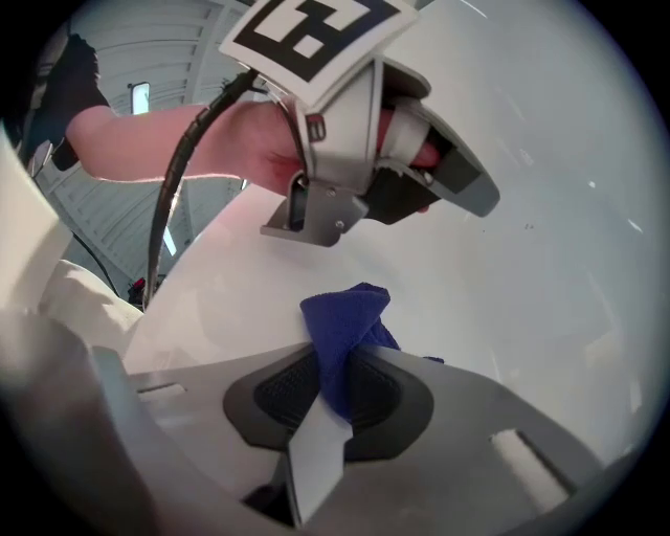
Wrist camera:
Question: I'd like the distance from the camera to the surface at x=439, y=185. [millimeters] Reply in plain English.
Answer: Depth: 94 millimeters.

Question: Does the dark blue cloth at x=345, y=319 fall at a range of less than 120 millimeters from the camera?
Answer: yes

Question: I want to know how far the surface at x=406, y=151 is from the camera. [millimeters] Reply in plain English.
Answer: 85 millimeters or so.

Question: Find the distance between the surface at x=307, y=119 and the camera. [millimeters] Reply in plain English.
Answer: It's about 66 millimeters away.

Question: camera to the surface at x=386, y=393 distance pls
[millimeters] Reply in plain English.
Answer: Depth: 49 millimeters.

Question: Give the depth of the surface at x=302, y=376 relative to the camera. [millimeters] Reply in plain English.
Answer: 63 millimeters or so.

